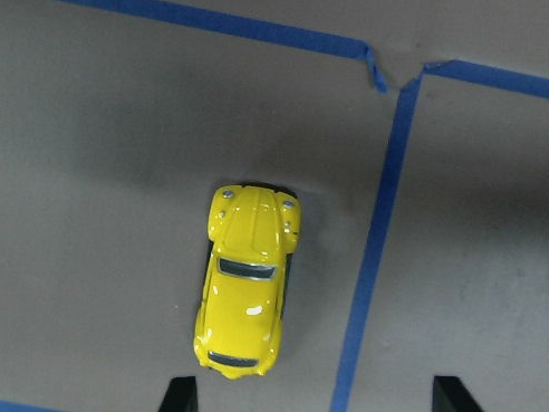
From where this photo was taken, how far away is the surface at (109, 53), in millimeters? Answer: The camera is 269 millimetres from the surface at (109, 53).
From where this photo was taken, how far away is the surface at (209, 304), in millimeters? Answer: The camera is 260 millimetres from the surface at (209, 304).
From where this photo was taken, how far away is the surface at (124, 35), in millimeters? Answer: The camera is 268 millimetres from the surface at (124, 35).
